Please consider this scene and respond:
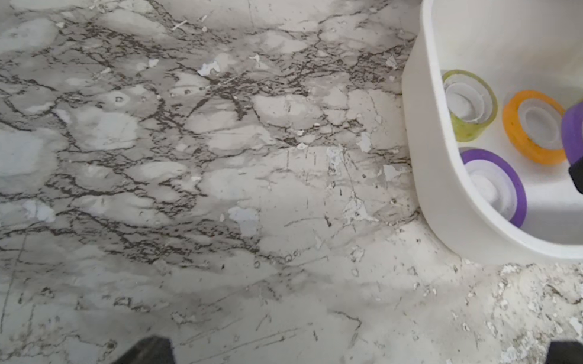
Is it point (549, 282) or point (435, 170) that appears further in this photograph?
point (549, 282)

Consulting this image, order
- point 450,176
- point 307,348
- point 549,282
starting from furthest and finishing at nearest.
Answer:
point 549,282, point 307,348, point 450,176

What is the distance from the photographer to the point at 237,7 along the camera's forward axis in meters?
0.259

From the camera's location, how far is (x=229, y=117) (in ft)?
0.756

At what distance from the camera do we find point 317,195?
0.221 metres

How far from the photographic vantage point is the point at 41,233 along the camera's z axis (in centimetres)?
19.9

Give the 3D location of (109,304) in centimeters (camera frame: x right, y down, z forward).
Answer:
(-7.5, 4.7, 19.2)

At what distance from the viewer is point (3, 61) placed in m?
0.225

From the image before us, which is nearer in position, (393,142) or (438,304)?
(438,304)

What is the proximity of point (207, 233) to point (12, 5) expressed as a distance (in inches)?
6.36

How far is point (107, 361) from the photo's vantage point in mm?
185

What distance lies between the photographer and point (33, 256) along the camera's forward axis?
0.196 metres

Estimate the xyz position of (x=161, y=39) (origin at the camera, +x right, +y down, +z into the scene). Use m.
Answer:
(-0.074, -0.080, 0.243)

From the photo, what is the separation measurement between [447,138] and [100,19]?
0.205 metres

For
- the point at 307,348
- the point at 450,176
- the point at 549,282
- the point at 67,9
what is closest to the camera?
the point at 450,176

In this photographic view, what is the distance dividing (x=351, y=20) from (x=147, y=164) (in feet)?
0.523

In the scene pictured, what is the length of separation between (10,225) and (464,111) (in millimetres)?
244

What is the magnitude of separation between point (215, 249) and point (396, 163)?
0.362ft

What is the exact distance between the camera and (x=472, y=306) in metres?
0.209

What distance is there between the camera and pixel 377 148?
9.27 inches

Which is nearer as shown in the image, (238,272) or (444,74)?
(238,272)

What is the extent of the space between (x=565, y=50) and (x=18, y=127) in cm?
33.2

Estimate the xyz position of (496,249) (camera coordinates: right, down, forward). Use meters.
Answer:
(0.093, 0.029, 0.172)
